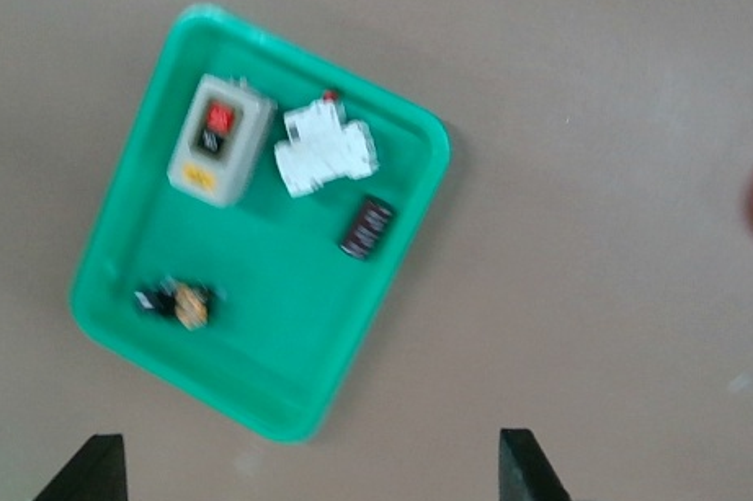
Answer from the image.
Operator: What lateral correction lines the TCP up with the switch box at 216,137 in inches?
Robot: left: 4.2
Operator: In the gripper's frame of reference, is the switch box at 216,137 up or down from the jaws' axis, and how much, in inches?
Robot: up: 3.4
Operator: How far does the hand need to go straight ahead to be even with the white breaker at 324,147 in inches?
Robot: 14.7
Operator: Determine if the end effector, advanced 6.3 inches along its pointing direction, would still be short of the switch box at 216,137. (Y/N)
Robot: Y.
